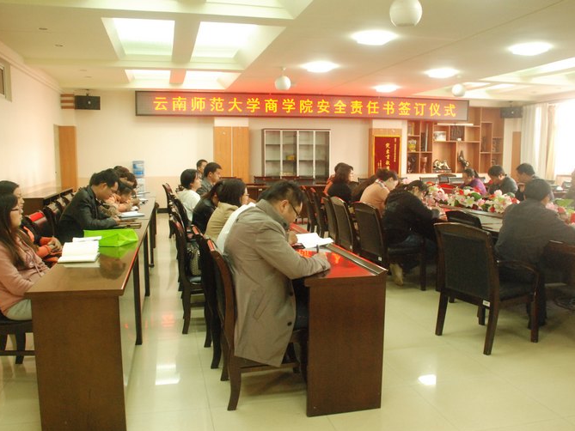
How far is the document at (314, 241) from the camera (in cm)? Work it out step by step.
Endpoints: (296, 241), (333, 241)
Physical size ≈ 27.6 cm
Size in pixels = 333 - 296 = 37 px
Focal length ≈ 520 px
Depth = focal length * physical size / size in pixels = 520 * 27.6 / 37 = 387.9 cm
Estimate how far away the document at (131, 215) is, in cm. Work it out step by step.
Endpoints: (118, 216), (144, 213)
Physical size ≈ 28.0 cm
Size in pixels = sqrt((144 - 118)^2 + (216 - 213)^2) = 26 px
Depth = focal length * physical size / size in pixels = 520 * 28.0 / 26 = 560.0 cm
